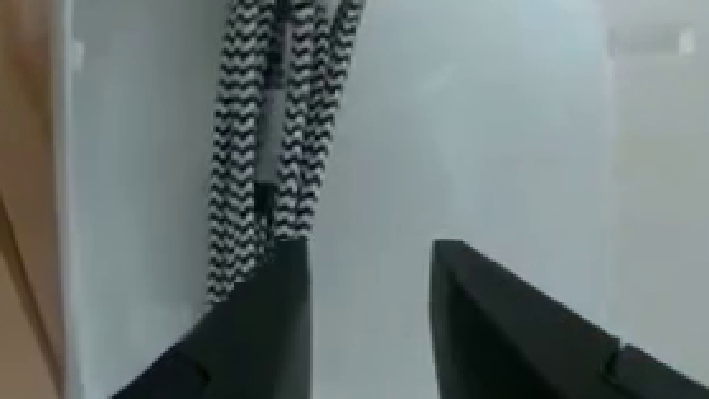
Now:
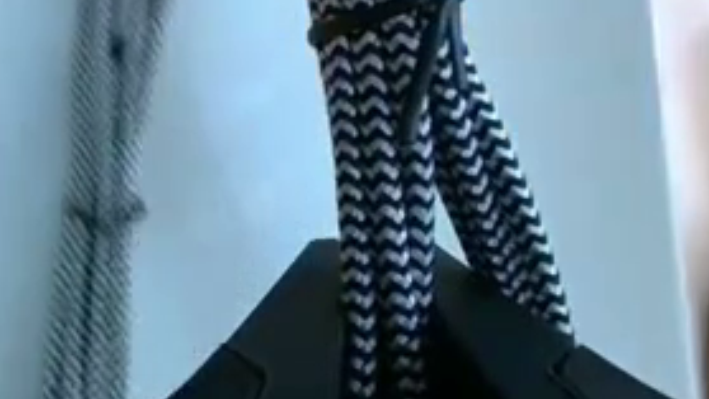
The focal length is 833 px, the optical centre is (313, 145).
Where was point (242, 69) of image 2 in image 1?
[416, 175]
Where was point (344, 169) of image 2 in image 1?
moved
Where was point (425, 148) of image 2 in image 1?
moved
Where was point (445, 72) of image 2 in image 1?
moved
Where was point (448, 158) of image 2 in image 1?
moved
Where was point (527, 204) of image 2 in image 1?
moved
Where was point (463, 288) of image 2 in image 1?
on the gripper
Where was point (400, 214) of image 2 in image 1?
moved
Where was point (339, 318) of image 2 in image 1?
on the gripper
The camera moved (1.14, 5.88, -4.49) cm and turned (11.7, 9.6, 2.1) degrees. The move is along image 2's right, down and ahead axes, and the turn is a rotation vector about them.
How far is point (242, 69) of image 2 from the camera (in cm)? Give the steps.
Same point in image 1: (416, 175)
Lens distortion: small
Corrected for the turn = (416, 175) rotated by (-11.7, -9.6, -2.1) degrees = (281, 347)
Parallax in y = 347 − 69 = 278 px
Pixels from centre = 347 − 145 = 202 px
Depth = (focal length × move down − pixels from centre × move ahead) ÷ parallax = (833 × 5.88 − 202 × (-4.49)) ÷ 278 = (4898.04 − (-906.98)) ÷ 278 = 5805.02 ÷ 278 = 20.9 cm
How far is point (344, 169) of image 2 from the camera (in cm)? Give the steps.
Same point in image 1: it moved, so can't triangulate
Depth by eye ≈ 8.3 cm
